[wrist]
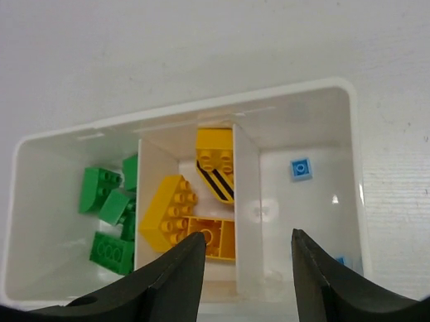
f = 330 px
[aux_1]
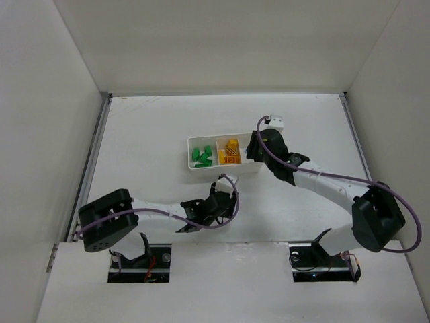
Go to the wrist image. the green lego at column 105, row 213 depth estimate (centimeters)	31.1
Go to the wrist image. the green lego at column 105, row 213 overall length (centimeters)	3.4
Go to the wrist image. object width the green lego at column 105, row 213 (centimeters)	2.4
